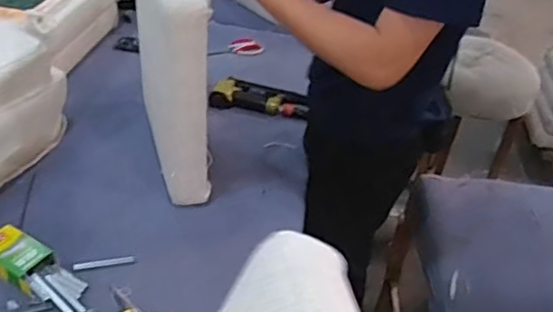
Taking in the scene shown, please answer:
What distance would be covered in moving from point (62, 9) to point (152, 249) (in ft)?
2.37

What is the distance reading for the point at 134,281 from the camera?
3.151ft

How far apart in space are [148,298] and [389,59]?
1.771 ft

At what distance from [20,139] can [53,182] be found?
10.7 centimetres

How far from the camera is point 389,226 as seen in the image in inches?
62.33

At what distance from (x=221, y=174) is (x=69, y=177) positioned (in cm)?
31.3

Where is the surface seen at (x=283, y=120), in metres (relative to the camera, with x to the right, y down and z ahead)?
(0.015, -0.088, 1.432)

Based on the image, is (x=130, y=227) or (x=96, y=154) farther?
(x=96, y=154)

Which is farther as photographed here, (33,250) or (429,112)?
(429,112)

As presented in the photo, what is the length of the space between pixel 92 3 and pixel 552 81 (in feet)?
6.29

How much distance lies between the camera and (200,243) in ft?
3.44

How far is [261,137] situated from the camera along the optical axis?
4.475 feet

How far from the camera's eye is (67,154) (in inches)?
47.36

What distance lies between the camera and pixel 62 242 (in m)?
1.01

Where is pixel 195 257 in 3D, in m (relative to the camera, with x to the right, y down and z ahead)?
(-0.144, 0.179, 1.018)

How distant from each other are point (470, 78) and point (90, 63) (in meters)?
1.11

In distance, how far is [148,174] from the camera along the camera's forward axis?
1.17 m

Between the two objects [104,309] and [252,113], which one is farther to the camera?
[252,113]

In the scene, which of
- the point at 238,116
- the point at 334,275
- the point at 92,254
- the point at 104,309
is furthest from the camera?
the point at 238,116

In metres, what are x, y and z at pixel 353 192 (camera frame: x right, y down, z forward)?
(0.158, 0.077, 1.233)

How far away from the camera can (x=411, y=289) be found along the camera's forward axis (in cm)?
155.5

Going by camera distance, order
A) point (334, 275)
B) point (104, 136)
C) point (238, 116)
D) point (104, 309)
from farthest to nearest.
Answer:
point (238, 116) > point (104, 136) > point (104, 309) > point (334, 275)

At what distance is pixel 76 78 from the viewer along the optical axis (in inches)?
56.77
